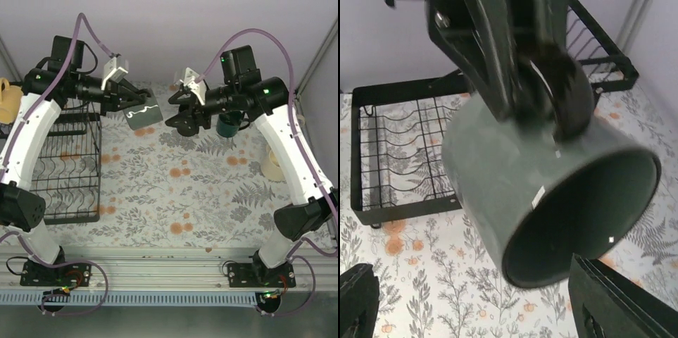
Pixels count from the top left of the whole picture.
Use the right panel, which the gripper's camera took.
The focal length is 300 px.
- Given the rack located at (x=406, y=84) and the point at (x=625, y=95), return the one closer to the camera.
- Should be the rack located at (x=406, y=84).
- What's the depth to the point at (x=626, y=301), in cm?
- It's 7.1cm away.
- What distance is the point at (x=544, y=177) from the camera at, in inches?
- Close to 4.6in.
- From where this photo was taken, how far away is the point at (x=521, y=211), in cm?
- It's about 12.0cm away.
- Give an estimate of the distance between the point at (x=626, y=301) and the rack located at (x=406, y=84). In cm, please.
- My estimate is 62.9cm.
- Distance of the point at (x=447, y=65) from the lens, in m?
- The point at (x=447, y=65) sits about 0.739m away.
